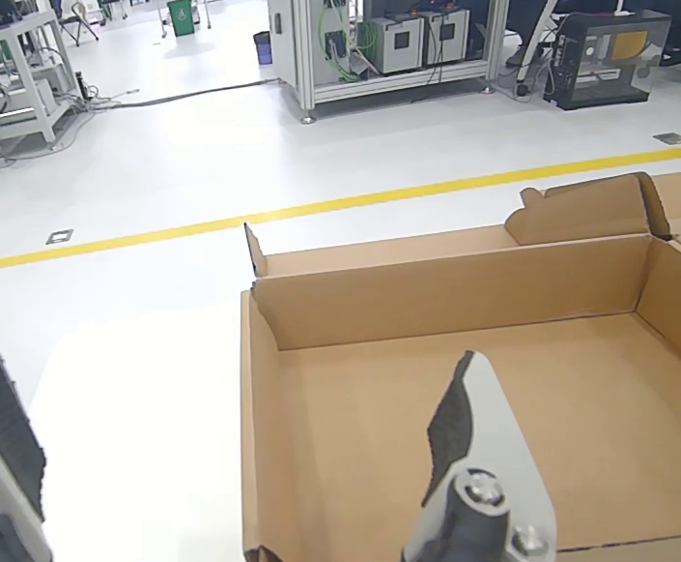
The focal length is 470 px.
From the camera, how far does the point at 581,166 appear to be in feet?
7.932

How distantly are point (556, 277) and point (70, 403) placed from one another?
1.345ft

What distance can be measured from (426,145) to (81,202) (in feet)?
6.331

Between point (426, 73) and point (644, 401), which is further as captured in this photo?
point (426, 73)

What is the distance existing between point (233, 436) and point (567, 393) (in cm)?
23.9

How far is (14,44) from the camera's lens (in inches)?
113.02

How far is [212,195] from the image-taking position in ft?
7.821

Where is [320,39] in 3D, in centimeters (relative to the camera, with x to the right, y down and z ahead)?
(-13.0, -146.9, 299.3)

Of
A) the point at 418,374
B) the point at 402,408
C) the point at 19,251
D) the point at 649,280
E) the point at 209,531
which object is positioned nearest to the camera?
the point at 209,531

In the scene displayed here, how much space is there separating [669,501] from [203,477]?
0.280m

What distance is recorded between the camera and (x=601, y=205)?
0.467 meters

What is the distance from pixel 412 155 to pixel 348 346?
2.350m

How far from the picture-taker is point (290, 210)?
7.254ft

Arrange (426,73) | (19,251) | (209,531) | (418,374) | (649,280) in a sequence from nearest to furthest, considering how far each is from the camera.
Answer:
(209,531)
(418,374)
(649,280)
(19,251)
(426,73)

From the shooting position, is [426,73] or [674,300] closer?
[674,300]

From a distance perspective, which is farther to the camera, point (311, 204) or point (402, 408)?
point (311, 204)

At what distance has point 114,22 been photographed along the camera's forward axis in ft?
19.239

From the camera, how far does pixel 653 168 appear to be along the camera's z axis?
7.808 feet

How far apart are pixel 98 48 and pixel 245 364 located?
20.634ft

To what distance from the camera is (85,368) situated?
378mm

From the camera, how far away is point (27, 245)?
208.9 centimetres

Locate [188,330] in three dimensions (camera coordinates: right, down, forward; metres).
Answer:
(-0.143, 0.046, 0.426)

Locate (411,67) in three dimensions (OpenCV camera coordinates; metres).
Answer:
(0.424, -1.319, 3.175)
